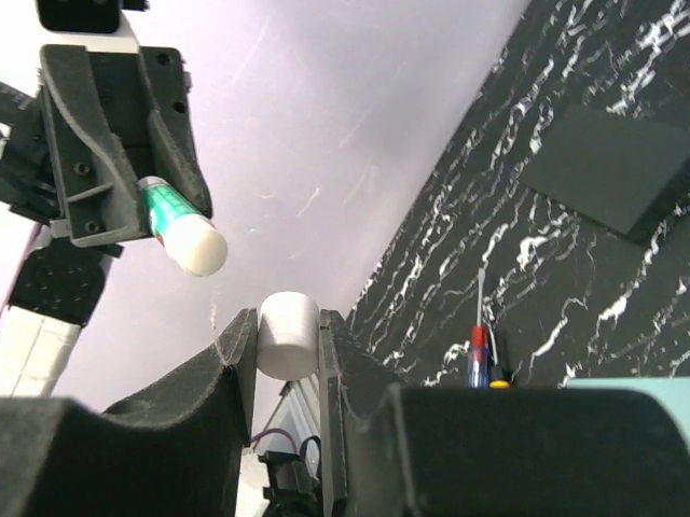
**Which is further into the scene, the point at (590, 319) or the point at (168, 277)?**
the point at (168, 277)

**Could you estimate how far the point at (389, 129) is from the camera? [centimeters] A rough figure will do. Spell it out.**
seventy-six centimetres

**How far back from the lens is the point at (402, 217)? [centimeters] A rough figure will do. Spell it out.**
seventy-nine centimetres

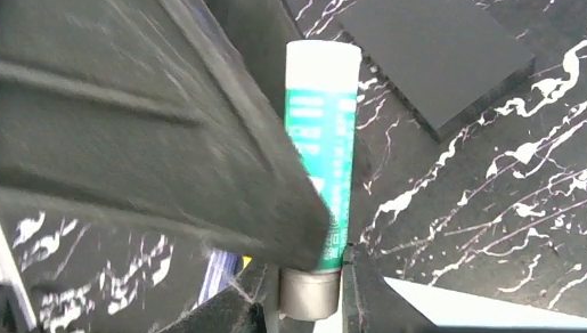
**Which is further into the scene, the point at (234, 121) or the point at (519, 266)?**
the point at (519, 266)

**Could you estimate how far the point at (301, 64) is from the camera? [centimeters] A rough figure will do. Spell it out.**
thirteen centimetres

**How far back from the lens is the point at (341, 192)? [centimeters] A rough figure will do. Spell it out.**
thirteen centimetres

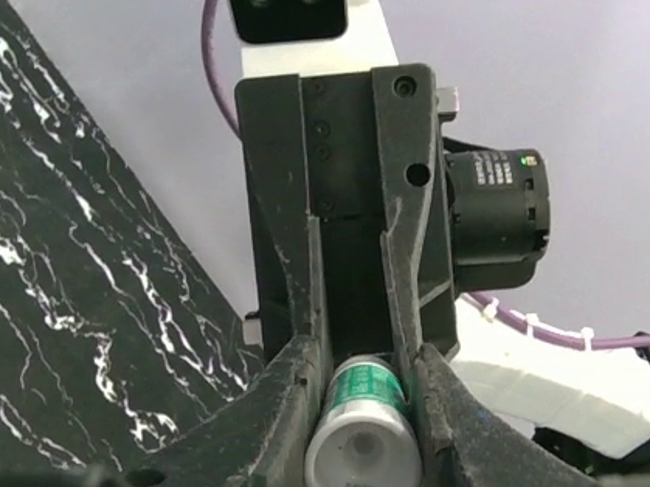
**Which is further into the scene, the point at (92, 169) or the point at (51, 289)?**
the point at (92, 169)

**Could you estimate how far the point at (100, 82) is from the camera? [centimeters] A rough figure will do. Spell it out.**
eighty centimetres

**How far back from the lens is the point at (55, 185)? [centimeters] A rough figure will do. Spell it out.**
sixty-eight centimetres

